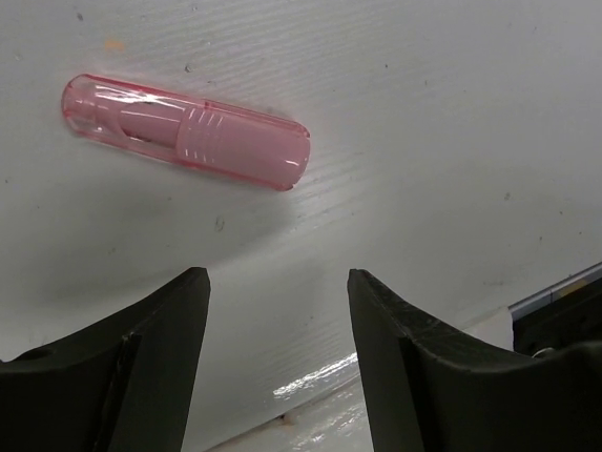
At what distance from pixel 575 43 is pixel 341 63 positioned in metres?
0.12

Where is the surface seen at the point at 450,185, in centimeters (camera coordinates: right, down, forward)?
(7.2, -2.0, 20.0)

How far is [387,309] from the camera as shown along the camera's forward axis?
0.330ft

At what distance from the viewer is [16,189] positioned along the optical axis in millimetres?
140

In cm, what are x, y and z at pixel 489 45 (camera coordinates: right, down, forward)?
(8.2, -7.9, 18.1)

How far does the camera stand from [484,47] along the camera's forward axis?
18.1cm

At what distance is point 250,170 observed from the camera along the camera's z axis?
15.3 centimetres

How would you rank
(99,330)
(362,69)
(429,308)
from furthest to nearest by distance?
1. (429,308)
2. (362,69)
3. (99,330)

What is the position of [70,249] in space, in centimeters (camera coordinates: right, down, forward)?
(-8.7, 0.9, 15.2)

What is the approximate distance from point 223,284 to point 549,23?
0.19 metres

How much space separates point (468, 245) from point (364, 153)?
3.28 inches

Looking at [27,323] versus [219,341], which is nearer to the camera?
[27,323]

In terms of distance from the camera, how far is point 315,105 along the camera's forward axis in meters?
0.16

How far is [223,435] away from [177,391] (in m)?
0.12

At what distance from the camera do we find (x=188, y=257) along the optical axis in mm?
169

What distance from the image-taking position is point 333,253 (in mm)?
192

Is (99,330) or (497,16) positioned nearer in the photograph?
(99,330)

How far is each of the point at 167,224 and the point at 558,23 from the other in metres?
0.20

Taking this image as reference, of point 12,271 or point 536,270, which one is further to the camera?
point 536,270

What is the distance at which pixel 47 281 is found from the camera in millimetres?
153

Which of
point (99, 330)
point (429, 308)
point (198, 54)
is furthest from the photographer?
point (429, 308)

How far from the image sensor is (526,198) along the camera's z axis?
0.22 metres

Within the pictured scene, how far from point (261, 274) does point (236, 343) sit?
0.04 m
